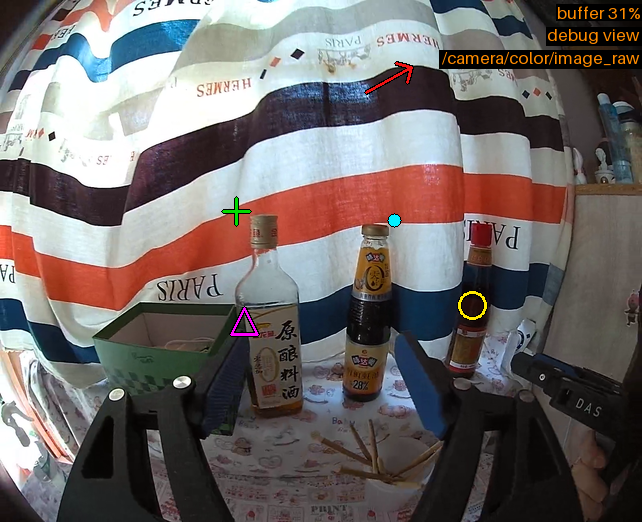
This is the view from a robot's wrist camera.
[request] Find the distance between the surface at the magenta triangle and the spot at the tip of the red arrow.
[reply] 0.349 metres
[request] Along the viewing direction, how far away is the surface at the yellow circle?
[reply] 0.326 metres
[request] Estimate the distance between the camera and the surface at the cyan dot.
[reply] 0.280 metres
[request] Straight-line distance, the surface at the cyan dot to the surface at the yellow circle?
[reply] 0.191 metres
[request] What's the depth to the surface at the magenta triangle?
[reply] 0.250 metres
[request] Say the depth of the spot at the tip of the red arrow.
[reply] 0.201 metres
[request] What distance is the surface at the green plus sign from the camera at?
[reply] 0.285 metres
